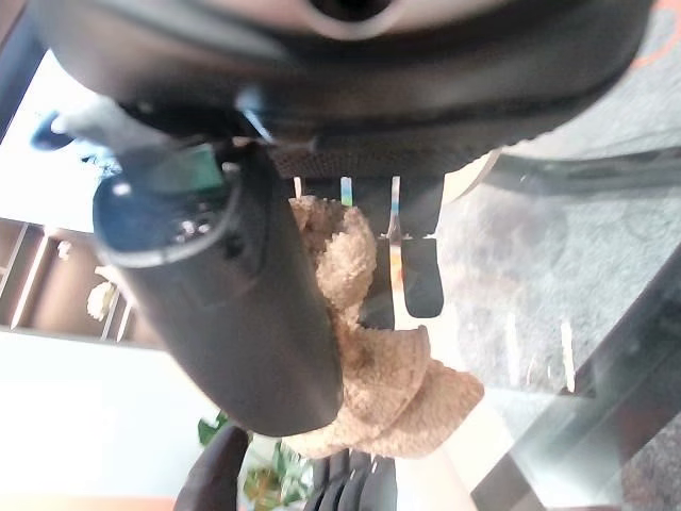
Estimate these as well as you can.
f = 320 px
Determine whether pixel column 376, row 96 or pixel column 363, row 418 is closer to the camera.
pixel column 376, row 96
Determine whether pixel column 281, row 54 or pixel column 641, row 242 is closer to the camera.
pixel column 281, row 54
Compute the depth of pixel column 288, row 305 in camera coordinates. Answer in metres.
approx. 0.064 metres
Judging from the image, how far is pixel column 363, row 418 from pixel column 281, row 54, in metres?
approx. 0.083 metres
how far away is pixel column 291, row 369 from the camera in this shot
Answer in metres.
approx. 0.071 metres
How far does pixel column 315, row 154 lie from the point of view of this shot, in metres?
approx. 0.068 metres
